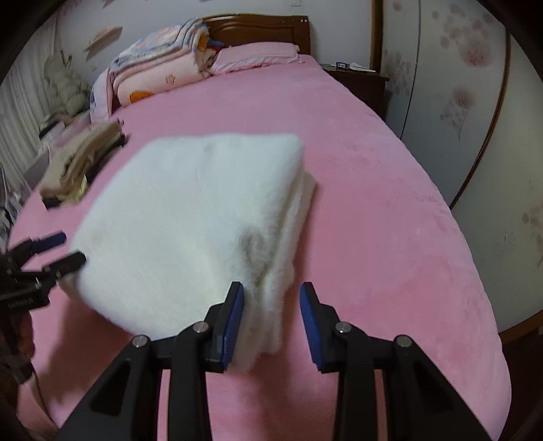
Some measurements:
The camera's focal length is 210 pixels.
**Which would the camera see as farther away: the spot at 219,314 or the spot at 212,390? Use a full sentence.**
Of the spot at 219,314 and the spot at 212,390, the camera is farther from the spot at 212,390.

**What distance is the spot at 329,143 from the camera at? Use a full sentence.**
As far as I can tell, the spot at 329,143 is 34.8 cm from the camera.

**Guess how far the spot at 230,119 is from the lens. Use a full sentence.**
The spot at 230,119 is at a depth of 45.8 cm.

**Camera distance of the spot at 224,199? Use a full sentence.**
The spot at 224,199 appears at a camera distance of 19.4 cm.

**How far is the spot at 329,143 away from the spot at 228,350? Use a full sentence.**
The estimated distance from the spot at 228,350 to the spot at 329,143 is 36.9 cm.

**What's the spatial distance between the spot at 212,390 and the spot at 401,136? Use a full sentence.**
In the real scene, the spot at 212,390 and the spot at 401,136 are separated by 169.5 cm, point to point.

